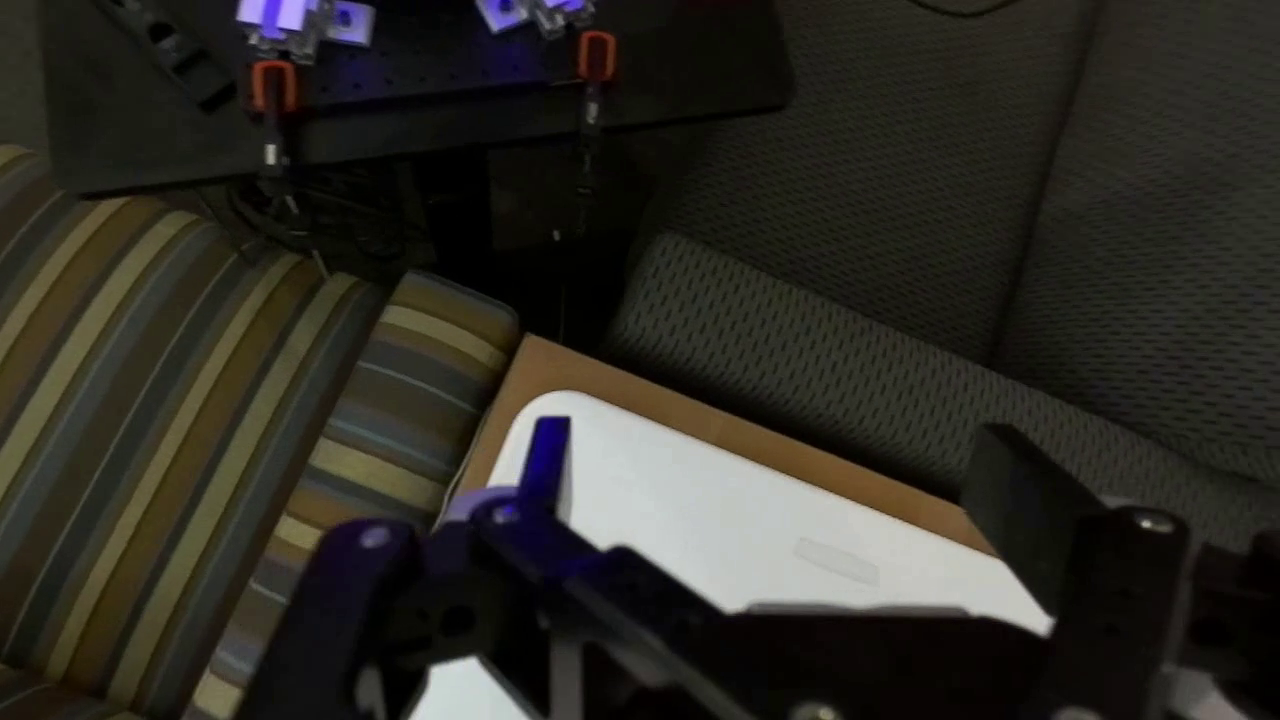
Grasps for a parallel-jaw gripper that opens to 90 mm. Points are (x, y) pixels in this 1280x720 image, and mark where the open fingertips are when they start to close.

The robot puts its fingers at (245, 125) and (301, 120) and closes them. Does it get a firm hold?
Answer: Yes

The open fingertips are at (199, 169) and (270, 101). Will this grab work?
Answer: No

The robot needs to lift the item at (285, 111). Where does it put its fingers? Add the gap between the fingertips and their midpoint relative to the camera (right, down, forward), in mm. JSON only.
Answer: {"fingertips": [[258, 130], [303, 129]], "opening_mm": 33, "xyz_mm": [-280, -183, 571]}

